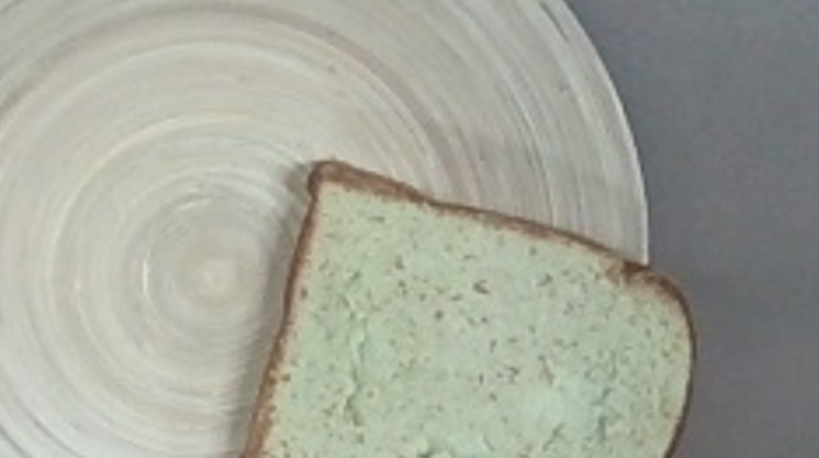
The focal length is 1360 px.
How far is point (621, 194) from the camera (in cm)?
47.1
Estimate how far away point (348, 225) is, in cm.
46.9
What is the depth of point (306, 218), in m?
0.472
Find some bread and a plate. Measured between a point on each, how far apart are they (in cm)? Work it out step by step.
Bread: pixel (477, 368), depth ~ 47.0 cm
Plate: pixel (57, 124), depth ~ 46.5 cm
Gap across the image ~ 16.7 cm
Depth gap = 47.0 - 46.5 = 0.5 cm
Straight-line distance = sqrt(gap across the image**2 + depth gap**2) = sqrt(16.7**2 + 0.5**2) = 16.7 cm
